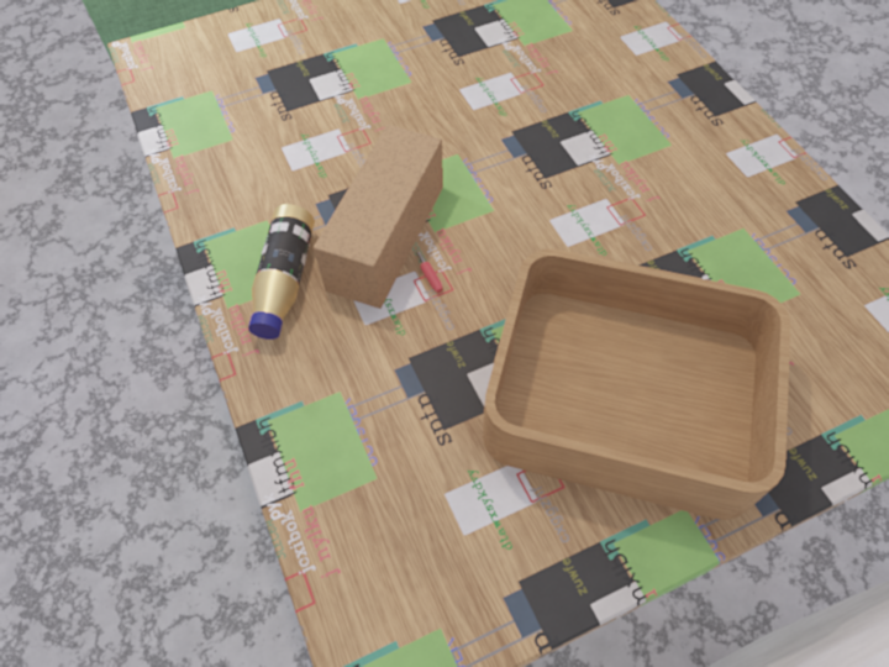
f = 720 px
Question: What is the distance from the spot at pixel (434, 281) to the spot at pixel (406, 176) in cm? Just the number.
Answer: 10.6

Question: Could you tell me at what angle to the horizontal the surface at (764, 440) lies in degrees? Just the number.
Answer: 90

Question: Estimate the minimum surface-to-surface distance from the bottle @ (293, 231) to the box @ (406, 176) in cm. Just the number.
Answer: 2.2

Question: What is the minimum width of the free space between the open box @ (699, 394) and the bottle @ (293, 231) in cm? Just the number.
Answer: 20.6

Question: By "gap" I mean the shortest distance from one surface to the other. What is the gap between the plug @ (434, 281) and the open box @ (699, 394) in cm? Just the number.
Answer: 7.4

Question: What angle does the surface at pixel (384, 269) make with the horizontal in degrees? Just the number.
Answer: 90

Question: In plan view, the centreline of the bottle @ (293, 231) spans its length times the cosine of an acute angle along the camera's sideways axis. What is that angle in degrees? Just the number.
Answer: 84

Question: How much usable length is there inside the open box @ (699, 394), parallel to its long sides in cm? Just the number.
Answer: 22.0

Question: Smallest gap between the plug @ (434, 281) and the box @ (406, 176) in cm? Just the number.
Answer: 0.8

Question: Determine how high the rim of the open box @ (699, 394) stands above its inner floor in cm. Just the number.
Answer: 6.2

